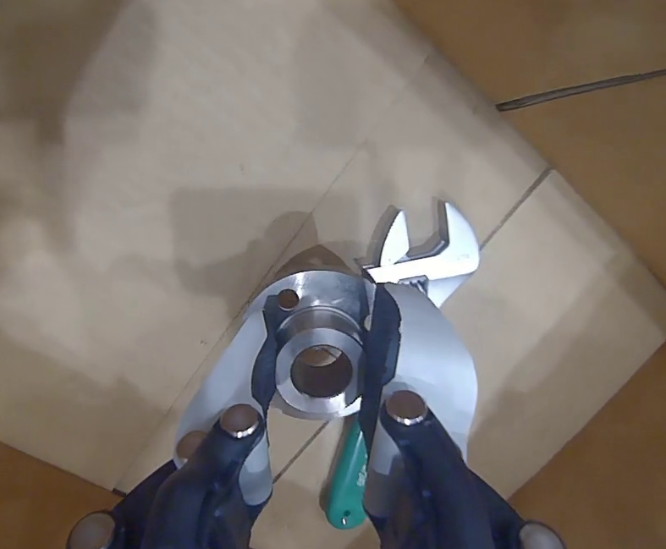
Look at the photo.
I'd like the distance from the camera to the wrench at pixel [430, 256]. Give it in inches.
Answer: 6.1 inches
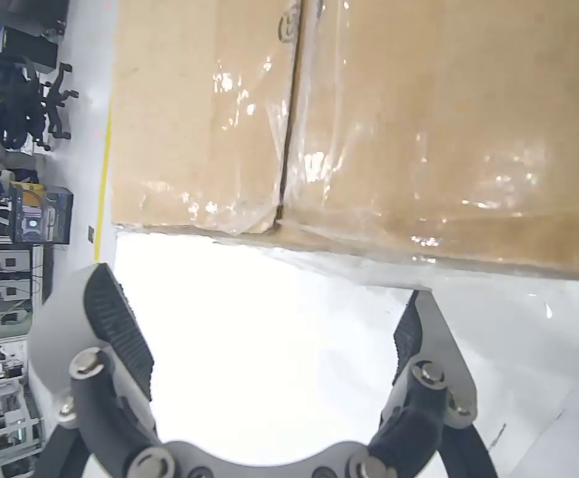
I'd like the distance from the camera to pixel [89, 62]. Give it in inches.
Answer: 89.6 inches
